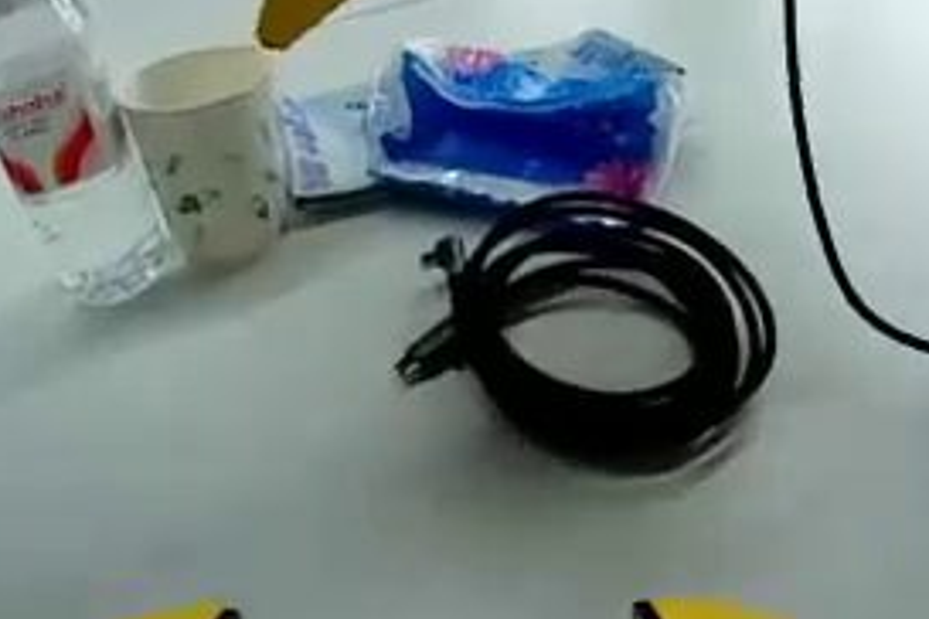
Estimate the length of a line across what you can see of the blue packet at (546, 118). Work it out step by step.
Actual size ≈ 14.2 cm
Endpoints: (369, 127), (678, 112)
Size in the image = sqrt((678 - 369)^2 + (127 - 112)^2) = 309 px
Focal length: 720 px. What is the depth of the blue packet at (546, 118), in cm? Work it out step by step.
Depth = focal length * actual size / size in the image = 720 * 14.2 / 309 = 33.1 cm
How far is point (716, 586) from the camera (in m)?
0.174
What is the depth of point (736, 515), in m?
0.190
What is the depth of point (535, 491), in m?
0.207
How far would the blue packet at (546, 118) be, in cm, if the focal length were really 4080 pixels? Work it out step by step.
Depth = focal length * actual size / size in the image = 4080 * 14.2 / 309 = 187.5 cm
